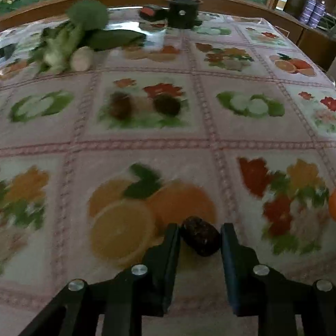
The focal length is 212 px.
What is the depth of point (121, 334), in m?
0.045
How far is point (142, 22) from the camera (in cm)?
33.7
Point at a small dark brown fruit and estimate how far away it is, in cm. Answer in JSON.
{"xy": [201, 239], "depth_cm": 11.2}
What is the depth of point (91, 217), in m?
0.126
